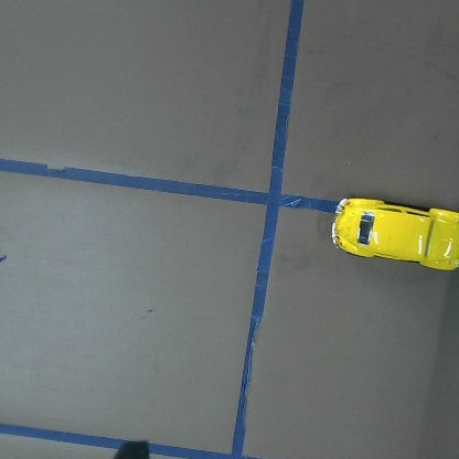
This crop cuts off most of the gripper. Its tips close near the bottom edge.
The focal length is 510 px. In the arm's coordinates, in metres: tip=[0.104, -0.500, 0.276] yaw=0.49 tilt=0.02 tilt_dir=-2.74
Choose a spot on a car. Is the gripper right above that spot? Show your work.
Car: at (371, 226)
Spot straight below the gripper: (285, 295)
Gap right in the picture: about 0.068 m
Gap up in the picture: about 0.059 m
Picture right, in the arm's axes = (cos(yaw), sin(yaw)) = (cos(0.49), sin(0.49)) = (0.882, 0.471)
Picture up, in the arm's axes = (-sin(yaw), cos(yaw)) = (-0.471, 0.882)
Move = gap right * picture right + gap up * picture up = 0.068 * (0.882, 0.471) + 0.059 * (-0.471, 0.882) = (0.032, 0.084) m
Goal = tip + move = (0.104, -0.500) + (0.032, 0.084) = (0.136, -0.416) m
Distance to move = sqrt(0.032^2 + 0.084^2) = 0.090 m
Lined up (within 0.02 m)? 0.090 >= 0.02, so no
